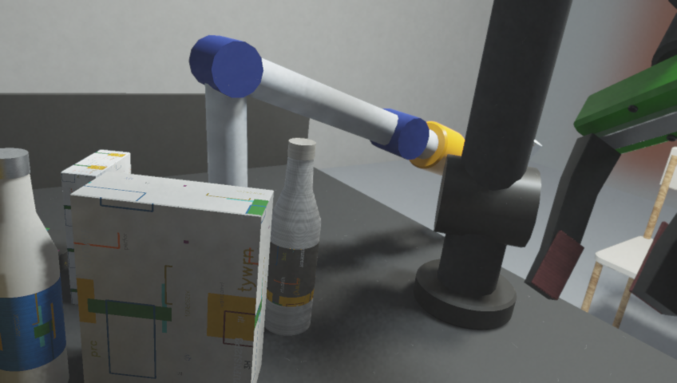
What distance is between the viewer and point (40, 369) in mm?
444

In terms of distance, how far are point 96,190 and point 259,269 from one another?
0.502 feet

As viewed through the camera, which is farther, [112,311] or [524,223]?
[524,223]

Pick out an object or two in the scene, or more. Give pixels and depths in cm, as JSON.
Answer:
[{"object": "box", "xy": [171, 279], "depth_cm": 43.0}, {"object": "bottle", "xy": [294, 246], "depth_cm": 55.0}]

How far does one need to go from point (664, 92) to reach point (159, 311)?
409 mm

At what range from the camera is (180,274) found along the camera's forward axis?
428 millimetres

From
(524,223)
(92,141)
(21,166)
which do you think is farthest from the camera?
(92,141)

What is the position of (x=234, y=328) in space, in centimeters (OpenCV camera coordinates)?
(-9.4, 12.3, 44.5)

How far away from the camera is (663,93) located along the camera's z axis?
25.0 cm

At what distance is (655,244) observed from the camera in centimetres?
20.0

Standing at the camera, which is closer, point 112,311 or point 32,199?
point 32,199

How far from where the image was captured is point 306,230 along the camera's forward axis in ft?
1.79

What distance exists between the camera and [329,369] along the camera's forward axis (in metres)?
0.54

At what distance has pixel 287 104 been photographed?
57.9 cm

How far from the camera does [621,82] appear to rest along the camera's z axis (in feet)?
0.95

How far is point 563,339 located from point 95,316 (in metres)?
0.56

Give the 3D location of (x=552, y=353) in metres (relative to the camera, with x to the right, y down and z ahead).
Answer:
(0.266, 0.202, 0.614)

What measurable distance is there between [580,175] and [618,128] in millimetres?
34
